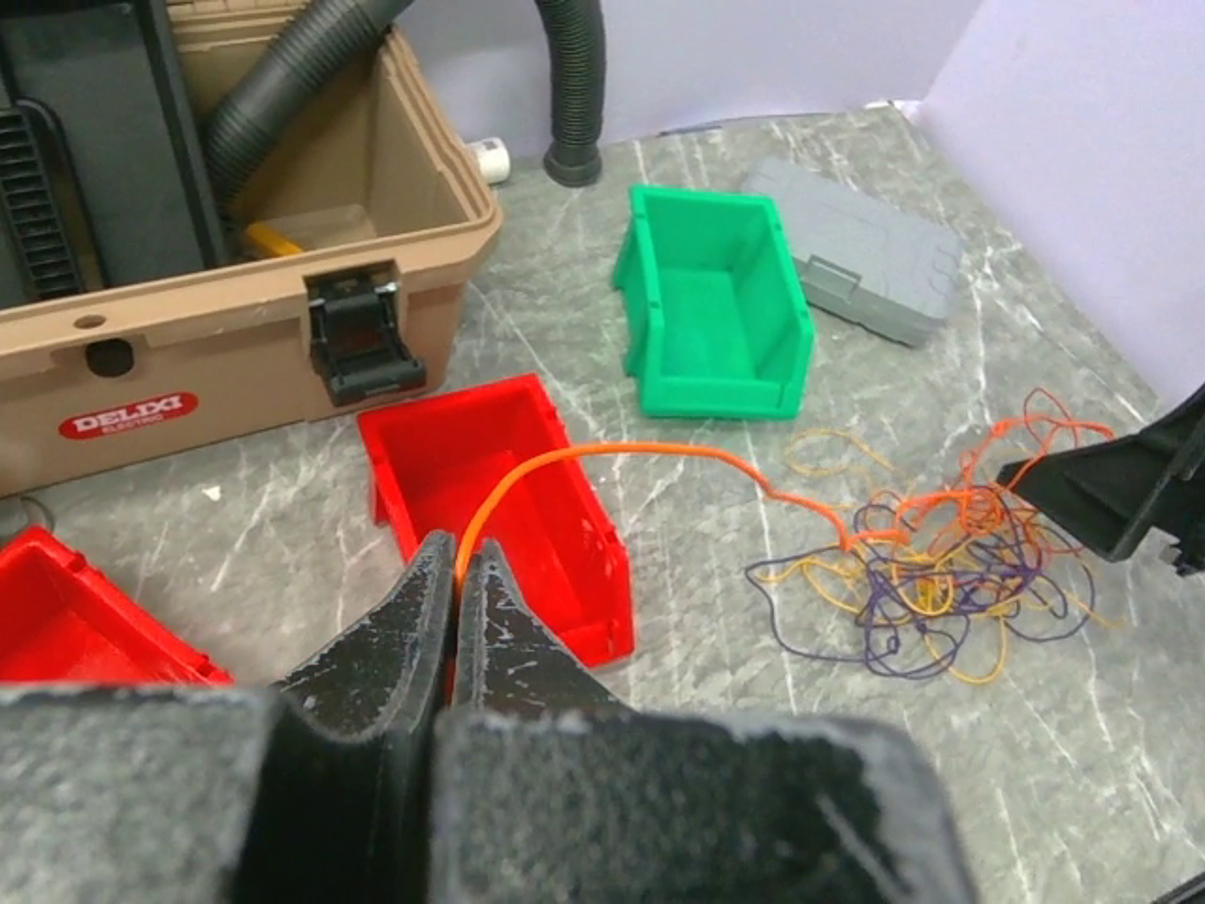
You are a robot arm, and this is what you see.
Assuming the angular green bin at (706, 277) stays put, should the glossy red plastic bin at (447, 441) be carried down or up in the picture to reach it?

Up

Is the angular green bin at (706, 277) too wide relative to a 8.3 centimetres gripper opening?

Yes

Horizontally in the photo, is the path from the glossy red plastic bin at (447, 441) to the angular green bin at (706, 277) to the right or to the left?

Right

